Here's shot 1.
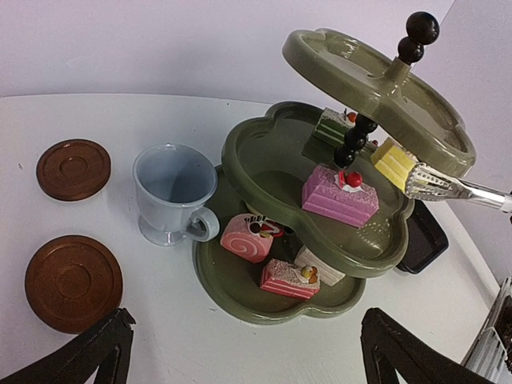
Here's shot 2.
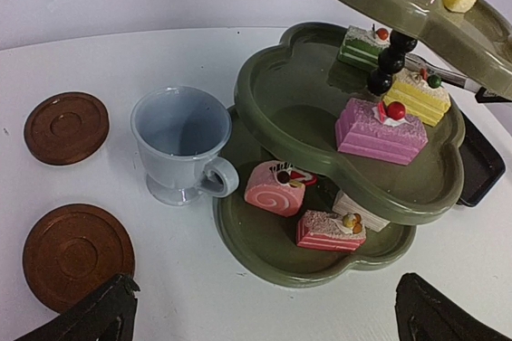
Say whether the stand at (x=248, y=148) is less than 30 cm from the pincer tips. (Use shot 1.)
yes
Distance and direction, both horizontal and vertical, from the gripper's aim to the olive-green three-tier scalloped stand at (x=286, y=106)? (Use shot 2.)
1.4 cm to the right, then 0.4 cm up
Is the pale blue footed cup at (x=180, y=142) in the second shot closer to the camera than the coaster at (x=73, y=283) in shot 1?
no
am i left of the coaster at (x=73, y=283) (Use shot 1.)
no
